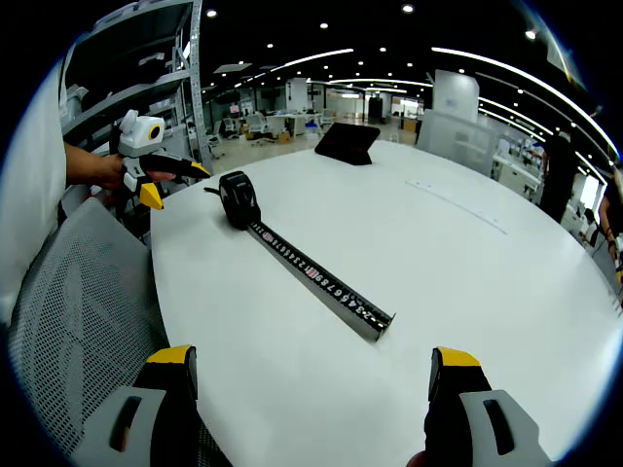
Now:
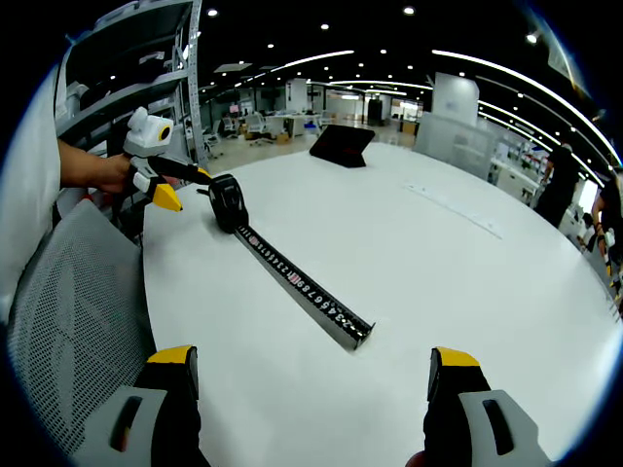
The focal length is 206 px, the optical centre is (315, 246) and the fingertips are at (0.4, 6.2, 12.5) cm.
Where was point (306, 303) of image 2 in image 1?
[325, 296]
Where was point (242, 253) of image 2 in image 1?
[256, 249]
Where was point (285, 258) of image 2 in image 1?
[301, 253]
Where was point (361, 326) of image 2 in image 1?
[382, 318]
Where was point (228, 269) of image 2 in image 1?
[240, 266]
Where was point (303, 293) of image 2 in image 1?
[322, 287]
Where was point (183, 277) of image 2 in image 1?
[193, 275]
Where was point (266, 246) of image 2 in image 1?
[281, 242]
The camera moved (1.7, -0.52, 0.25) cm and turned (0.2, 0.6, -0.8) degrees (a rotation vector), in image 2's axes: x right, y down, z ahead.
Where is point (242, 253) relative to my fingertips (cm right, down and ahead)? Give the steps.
Match in image 1: (256, 249)
Lens distortion: too large to triangulate
Depth ≈ 27.9 cm
Right of the camera ≈ -10.2 cm
Down from the camera ≈ 0.9 cm
Offset = (right, down, depth) - fingertips = (-10.2, 0.9, 27.9) - (0.4, 6.2, 12.5) = (-10.6, -5.3, 15.4) cm
Between the fingers? no
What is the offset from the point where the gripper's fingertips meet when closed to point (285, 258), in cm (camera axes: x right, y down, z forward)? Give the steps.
Match in image 1: (301, 253)
Lens distortion: small
Without the rotation = (301, 253) rotated by (-0.2, -0.6, 0.8) degrees = (299, 254)
Disparity in x = 299 - 285 = 14 px
Pixels from centre = 299 - 315 = -16 px
Depth = (focal length · move right - pixels from centre · move ahead) / disparity = (206 · 1.7 - (-16) · 0.25) / 14 = (350.2 - (-4)) / 14 = 354.2 / 14 = 25.3 cm
Right of the camera = (x - centre x) · depth / focal length = (285 - 315) · 25.3 / 206 = -3.7 cm
Down from the camera = (y - centre y) · depth / focal length = (258 - 246) · 25.3 / 206 = 1.5 cm
Offset = (right, down, depth) - fingertips = (-3.7, 1.5, 25.3) - (0.4, 6.2, 12.5) = (-4.1, -4.7, 12.8) cm
Between the fingers? no
